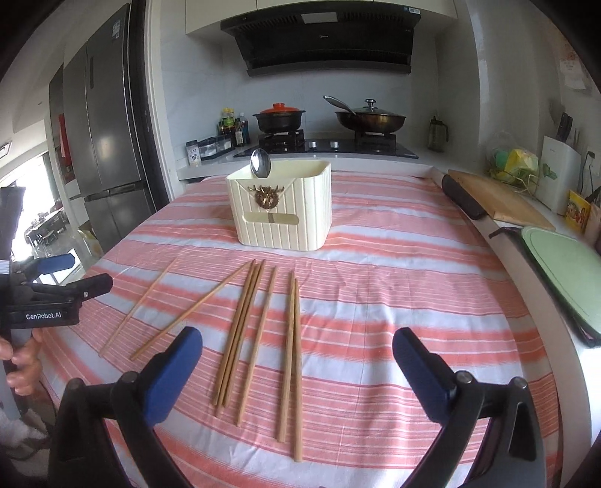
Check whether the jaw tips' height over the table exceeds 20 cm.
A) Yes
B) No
B) No
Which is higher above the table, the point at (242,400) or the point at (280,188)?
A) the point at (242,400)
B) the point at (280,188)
B) the point at (280,188)
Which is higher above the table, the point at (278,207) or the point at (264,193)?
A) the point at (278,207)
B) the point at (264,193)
B) the point at (264,193)
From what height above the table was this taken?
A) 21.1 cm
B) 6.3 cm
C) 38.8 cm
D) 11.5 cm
A) 21.1 cm
